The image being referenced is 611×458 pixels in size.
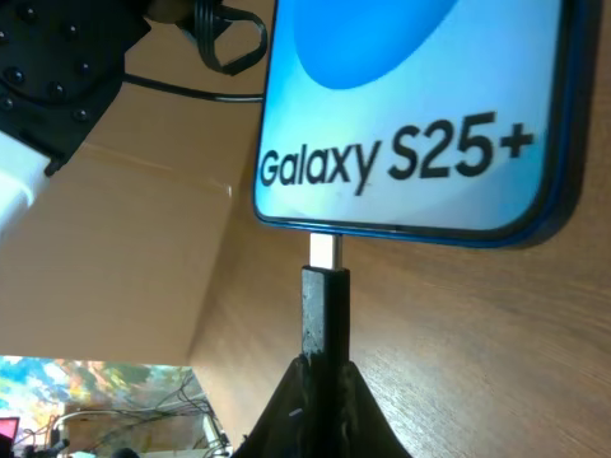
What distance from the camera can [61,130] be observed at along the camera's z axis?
0.181 m

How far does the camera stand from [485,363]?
1.099ft

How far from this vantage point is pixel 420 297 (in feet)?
1.344

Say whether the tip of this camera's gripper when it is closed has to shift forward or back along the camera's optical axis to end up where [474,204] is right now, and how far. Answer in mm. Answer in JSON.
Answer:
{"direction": "back", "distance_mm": 37}

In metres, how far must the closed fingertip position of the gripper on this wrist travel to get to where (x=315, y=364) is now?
0.010

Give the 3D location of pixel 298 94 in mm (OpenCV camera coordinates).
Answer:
(-1, -30, 93)

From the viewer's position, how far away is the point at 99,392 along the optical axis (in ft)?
7.422

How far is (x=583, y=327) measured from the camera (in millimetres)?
279

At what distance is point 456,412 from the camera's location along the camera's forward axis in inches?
13.69

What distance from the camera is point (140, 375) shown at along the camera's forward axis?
2.356 m

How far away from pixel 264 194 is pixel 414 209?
0.045m

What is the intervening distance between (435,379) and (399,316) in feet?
0.252

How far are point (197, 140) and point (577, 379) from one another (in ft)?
2.394

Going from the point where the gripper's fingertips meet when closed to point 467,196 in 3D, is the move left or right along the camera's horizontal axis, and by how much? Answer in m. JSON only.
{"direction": "right", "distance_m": 0.018}

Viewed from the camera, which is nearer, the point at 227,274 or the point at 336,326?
the point at 336,326

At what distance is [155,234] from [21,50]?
2.249ft

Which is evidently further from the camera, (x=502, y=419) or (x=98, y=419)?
(x=98, y=419)

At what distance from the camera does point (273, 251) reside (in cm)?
69.5

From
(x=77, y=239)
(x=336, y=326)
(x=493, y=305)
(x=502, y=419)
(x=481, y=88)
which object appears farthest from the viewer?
(x=77, y=239)

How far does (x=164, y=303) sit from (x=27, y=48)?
0.752 meters

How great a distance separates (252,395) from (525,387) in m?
0.443

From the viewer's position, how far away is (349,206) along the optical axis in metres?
0.077

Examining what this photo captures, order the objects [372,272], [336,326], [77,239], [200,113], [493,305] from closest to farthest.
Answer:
[336,326] → [493,305] → [372,272] → [77,239] → [200,113]

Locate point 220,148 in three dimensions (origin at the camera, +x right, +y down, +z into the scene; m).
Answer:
(-0.170, -0.163, 0.847)

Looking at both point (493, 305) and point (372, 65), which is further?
point (493, 305)

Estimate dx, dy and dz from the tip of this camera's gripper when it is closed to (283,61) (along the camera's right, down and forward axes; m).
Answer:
(-0.011, -0.075, 0.004)

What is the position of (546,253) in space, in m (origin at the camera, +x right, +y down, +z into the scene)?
(0.190, 0.020, 0.313)
